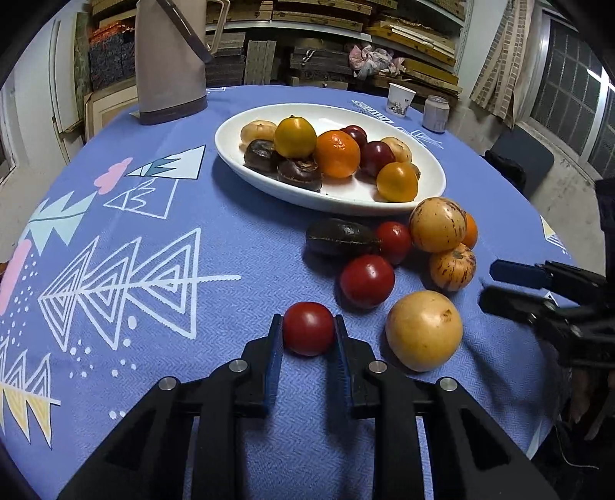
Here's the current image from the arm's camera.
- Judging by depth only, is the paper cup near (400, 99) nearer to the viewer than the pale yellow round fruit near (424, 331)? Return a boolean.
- false
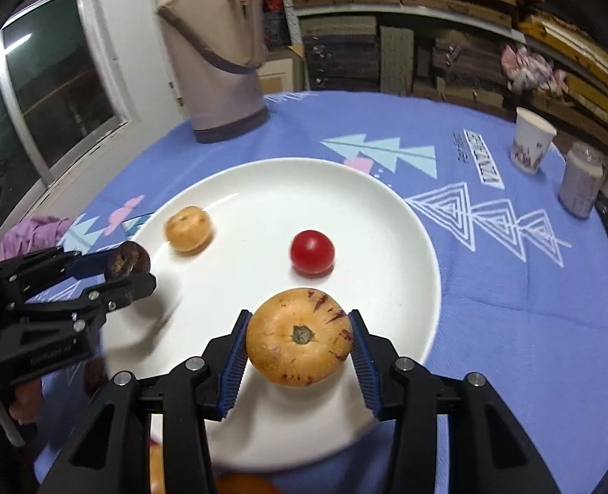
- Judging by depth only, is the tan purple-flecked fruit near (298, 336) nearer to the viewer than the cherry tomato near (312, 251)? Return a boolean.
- true
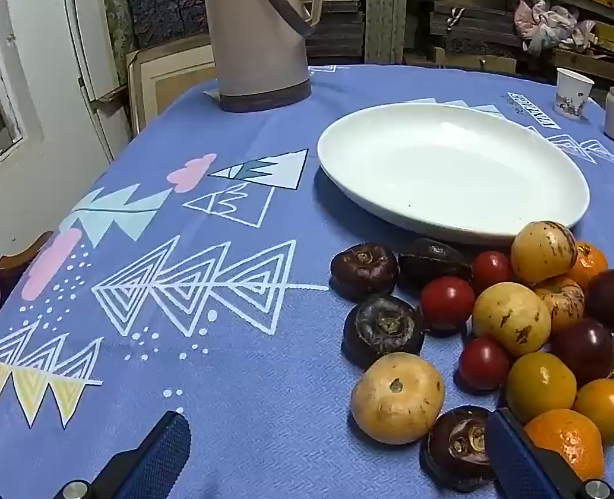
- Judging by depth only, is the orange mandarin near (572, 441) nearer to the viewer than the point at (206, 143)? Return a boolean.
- true
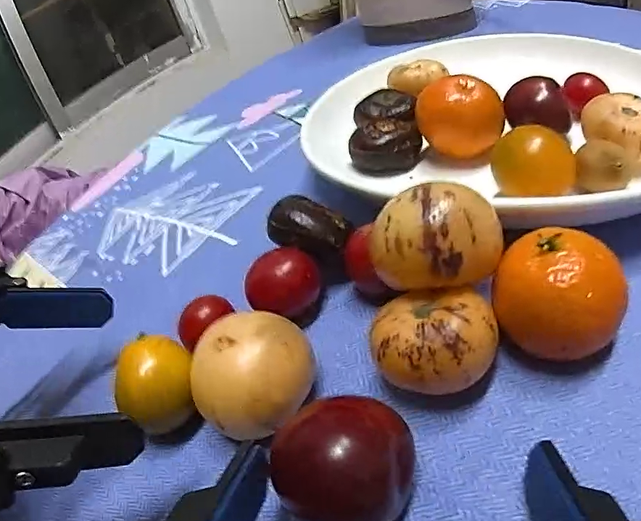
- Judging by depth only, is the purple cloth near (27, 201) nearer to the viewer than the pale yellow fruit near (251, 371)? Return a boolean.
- false
